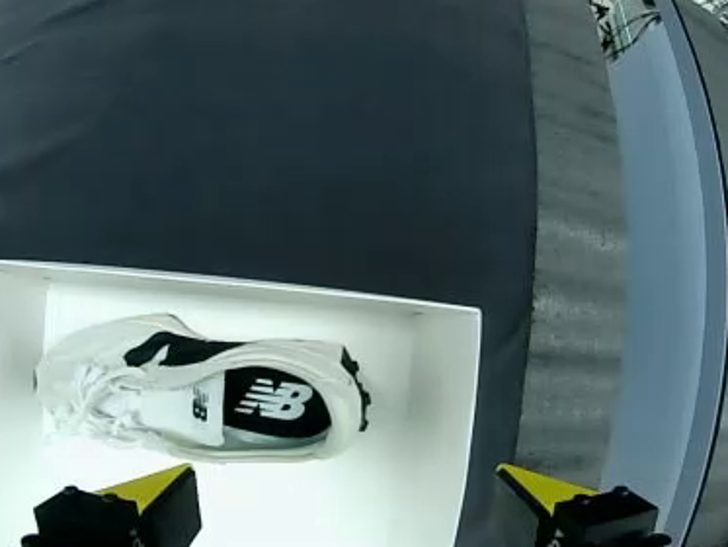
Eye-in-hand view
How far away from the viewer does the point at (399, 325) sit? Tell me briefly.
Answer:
Depth: 35.8 centimetres.
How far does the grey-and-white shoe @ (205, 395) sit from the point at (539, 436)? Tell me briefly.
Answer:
Just about 31.8 centimetres.
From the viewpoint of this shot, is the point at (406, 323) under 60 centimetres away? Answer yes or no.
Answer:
Yes
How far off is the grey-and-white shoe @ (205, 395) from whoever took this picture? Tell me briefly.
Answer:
Estimated at 25.4 centimetres.
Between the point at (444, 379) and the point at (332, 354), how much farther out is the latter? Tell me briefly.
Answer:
7.9 centimetres farther.
